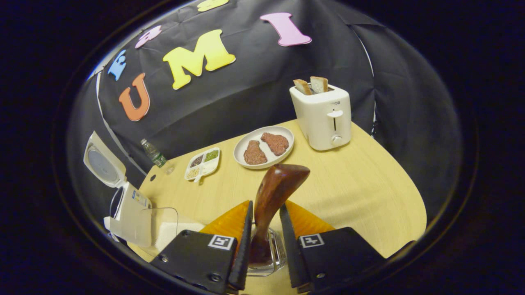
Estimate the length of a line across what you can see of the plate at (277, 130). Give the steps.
Physical size ≈ 20.5 cm
Edge pixels: (235, 159), (293, 135)
Apparent size = √((293 − 235)² + (159 − 135)²) = 63 px
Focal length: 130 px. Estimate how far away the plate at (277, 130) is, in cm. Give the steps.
Distance = focal length × physical size / apparent size = 130 × 20.5 / 63 = 42.3 cm
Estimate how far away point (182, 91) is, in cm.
51.9
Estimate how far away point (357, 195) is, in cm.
20.0
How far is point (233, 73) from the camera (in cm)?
50.3
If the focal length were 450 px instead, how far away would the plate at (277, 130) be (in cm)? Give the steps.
Distance = focal length × physical size / apparent size = 450 × 20.5 / 63 = 146.4 cm
